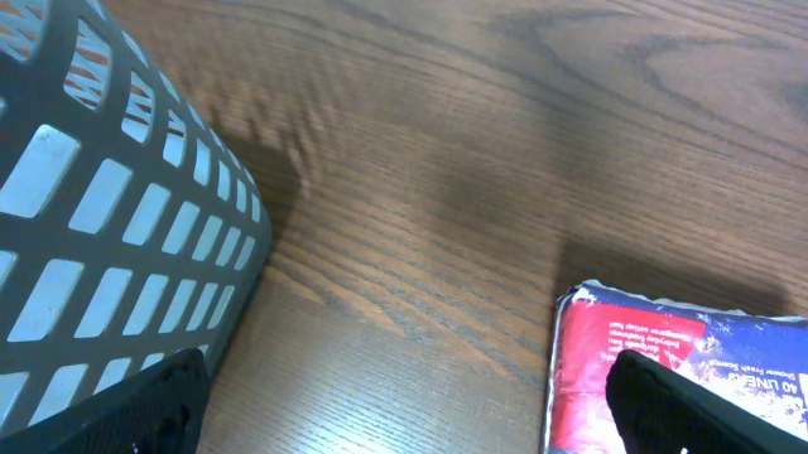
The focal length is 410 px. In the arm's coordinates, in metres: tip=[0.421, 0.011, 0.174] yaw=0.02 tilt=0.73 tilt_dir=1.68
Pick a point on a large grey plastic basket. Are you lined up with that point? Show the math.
Large grey plastic basket: at (135, 221)
Going straight down, the gripper lands at: (427, 352)
Offset right in the picture ≈ -0.102 m
Offset up in the picture ≈ 0.049 m
Picture right, in the arm's axes = (cos(yaw), sin(yaw)) = (cos(0.02), sin(0.02)) = (1.000, 0.020)
Picture up, in the arm's axes = (-sin(yaw), cos(yaw)) = (-0.020, 1.000)
Move = offset right × picture right + offset up × picture up = -0.102 × (1.000, 0.020) + 0.049 × (-0.020, 1.000) = (-0.103, 0.047) m
New position = tip + move = (0.421, 0.011) + (-0.103, 0.047) = (0.318, 0.058) m
Distance to move = √((-0.103)² + 0.047²) = 0.113 m
Lined up (within 0.02 m)? 0.113 ≥ 0.02, so no
